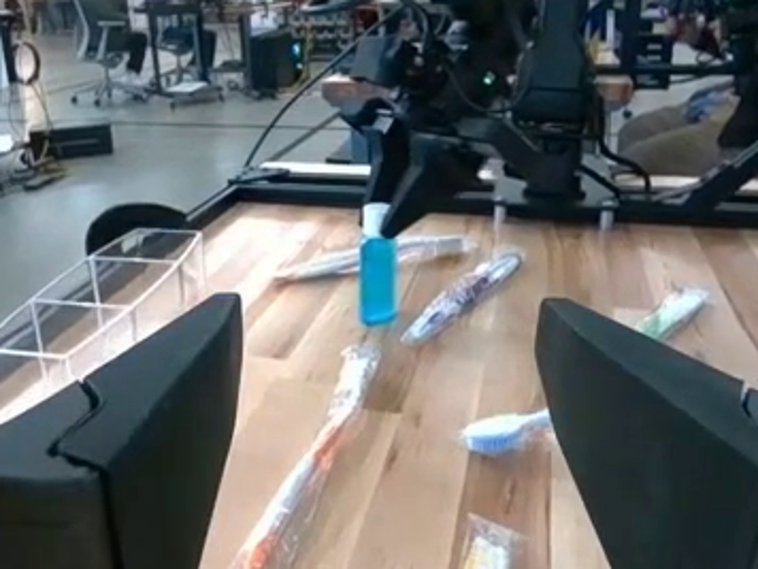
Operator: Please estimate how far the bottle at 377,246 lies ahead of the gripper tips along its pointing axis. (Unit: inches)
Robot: 14.8
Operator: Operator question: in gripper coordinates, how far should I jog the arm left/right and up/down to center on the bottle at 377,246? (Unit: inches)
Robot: right: 0.7, down: 5.4
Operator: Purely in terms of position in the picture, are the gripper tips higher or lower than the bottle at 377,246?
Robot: lower
